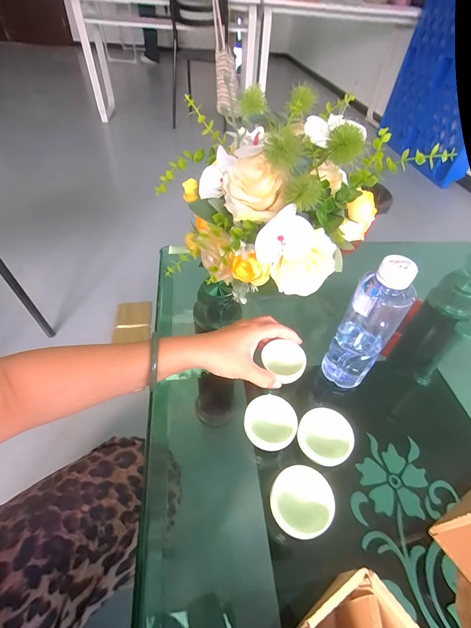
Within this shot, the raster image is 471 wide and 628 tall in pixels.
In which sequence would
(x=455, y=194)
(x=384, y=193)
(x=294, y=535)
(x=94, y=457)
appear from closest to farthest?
1. (x=294, y=535)
2. (x=94, y=457)
3. (x=384, y=193)
4. (x=455, y=194)

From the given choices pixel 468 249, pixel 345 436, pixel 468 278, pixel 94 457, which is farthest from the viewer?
pixel 468 249

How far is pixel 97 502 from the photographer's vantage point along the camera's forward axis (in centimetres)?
37.5

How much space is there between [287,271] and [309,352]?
301 millimetres

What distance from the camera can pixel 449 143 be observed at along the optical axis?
2.150 meters

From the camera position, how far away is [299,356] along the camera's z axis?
0.404 m

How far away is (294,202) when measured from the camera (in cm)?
33.1

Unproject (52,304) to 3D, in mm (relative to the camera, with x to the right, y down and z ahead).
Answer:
(-939, -51, 1578)

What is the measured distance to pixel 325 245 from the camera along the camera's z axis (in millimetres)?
373

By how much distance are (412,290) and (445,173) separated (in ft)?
7.556

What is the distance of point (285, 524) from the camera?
277 mm

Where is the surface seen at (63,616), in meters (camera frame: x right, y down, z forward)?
(-0.197, 0.346, 0.353)

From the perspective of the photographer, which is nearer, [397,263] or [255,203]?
[397,263]

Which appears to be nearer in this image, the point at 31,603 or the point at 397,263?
the point at 397,263

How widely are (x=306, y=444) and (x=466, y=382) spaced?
91.6 cm

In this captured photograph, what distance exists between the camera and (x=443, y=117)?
2.129 meters

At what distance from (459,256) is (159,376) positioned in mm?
747

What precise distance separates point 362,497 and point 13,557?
0.452 meters

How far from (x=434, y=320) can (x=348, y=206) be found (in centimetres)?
52.6

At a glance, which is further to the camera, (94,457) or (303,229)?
(94,457)

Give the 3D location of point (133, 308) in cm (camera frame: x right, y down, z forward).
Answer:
(-37.6, -2.0, 112.7)

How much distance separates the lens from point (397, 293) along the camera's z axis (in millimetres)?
301

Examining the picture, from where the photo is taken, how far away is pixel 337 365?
0.396m
